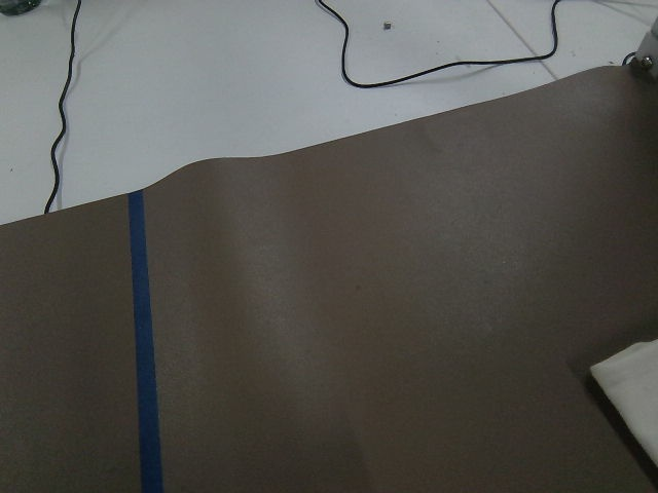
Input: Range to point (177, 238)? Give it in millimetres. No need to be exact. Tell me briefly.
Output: It's 297 millimeters away.
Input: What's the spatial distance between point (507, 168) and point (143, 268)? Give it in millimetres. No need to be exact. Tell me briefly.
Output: It comes to 236 millimeters.
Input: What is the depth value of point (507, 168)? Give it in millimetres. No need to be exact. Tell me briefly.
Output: Somewhere near 308 millimeters.
